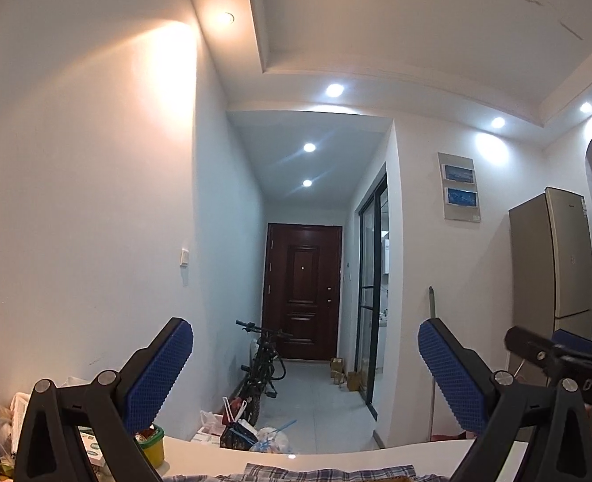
What's farther from the viewpoint: pixel (x=450, y=206) or pixel (x=140, y=86)?
It's pixel (x=450, y=206).
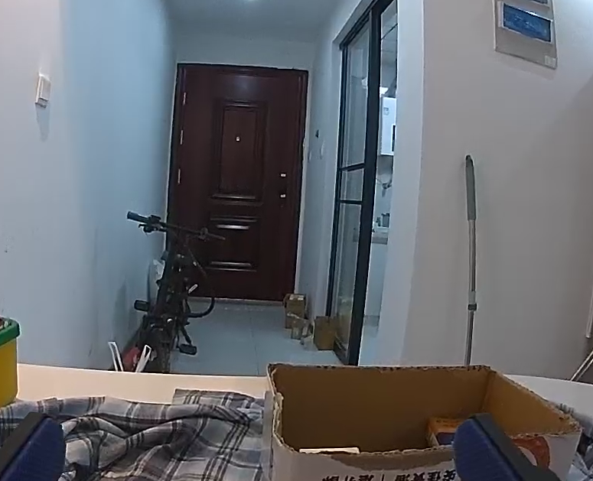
What's farther from the viewpoint: pixel (x=296, y=430) or pixel (x=505, y=475)?
It's pixel (x=296, y=430).
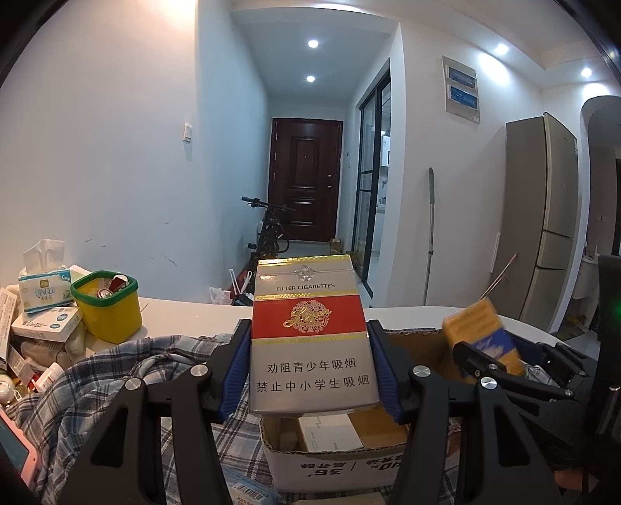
What's farther from the viewpoint: pixel (x=344, y=227) or pixel (x=371, y=172)?
It's pixel (x=344, y=227).
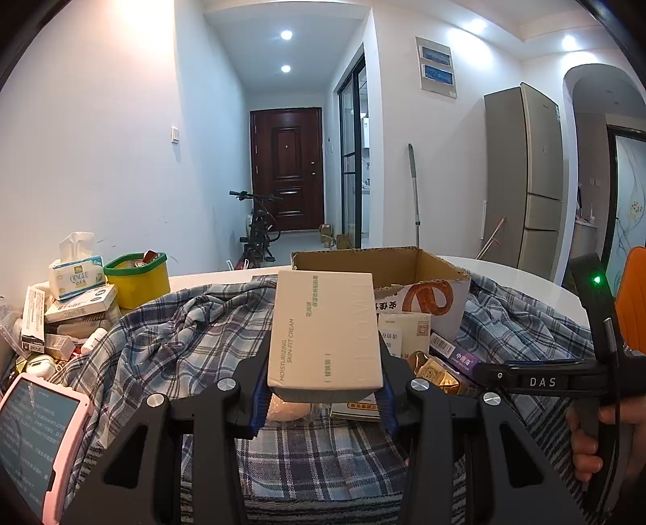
What's farther from the viewpoint: pixel (x=478, y=337) or pixel (x=205, y=234)?
It's pixel (x=205, y=234).
